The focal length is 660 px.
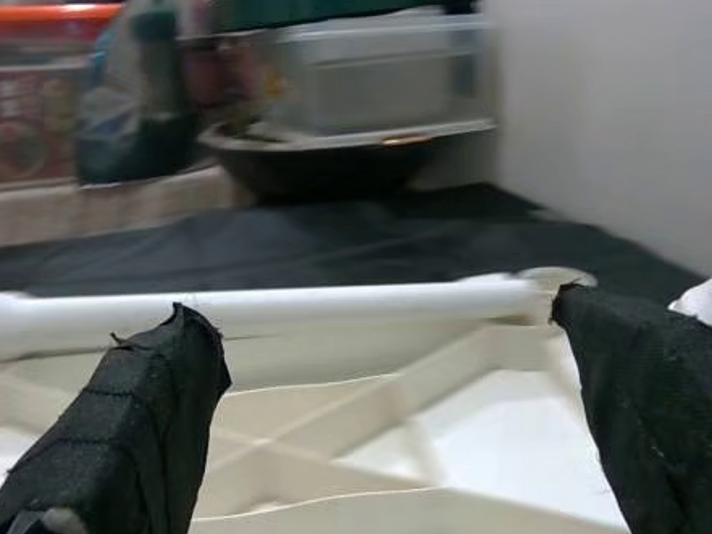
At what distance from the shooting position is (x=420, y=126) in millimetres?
816

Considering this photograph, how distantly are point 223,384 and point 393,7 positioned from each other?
77.6cm

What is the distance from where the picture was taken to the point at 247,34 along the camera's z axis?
0.855m

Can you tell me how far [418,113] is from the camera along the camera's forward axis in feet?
2.658

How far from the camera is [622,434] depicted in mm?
83

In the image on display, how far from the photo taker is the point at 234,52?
0.897m

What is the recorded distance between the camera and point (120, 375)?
78 mm

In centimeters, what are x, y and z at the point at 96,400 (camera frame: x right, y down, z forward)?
(-2.9, 1.5, 7.3)

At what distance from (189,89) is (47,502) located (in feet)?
3.059

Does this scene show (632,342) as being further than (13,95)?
No

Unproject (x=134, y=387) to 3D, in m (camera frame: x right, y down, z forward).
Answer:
(-0.026, 0.014, 0.076)

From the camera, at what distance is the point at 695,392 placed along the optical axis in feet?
0.227

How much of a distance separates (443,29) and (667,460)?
77.4 centimetres

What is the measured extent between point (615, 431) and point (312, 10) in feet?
2.593

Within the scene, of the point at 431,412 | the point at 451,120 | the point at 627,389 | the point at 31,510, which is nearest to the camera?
the point at 31,510

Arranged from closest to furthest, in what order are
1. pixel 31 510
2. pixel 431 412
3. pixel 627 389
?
1. pixel 31 510
2. pixel 627 389
3. pixel 431 412

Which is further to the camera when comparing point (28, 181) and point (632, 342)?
point (28, 181)

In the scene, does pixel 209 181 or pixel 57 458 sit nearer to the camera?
pixel 57 458

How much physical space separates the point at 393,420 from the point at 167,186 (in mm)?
647

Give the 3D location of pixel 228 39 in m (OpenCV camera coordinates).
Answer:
(-0.179, -0.320, 0.909)

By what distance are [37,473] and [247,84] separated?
87.4 cm

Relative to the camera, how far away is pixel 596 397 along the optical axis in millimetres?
92

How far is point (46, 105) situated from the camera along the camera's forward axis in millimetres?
872
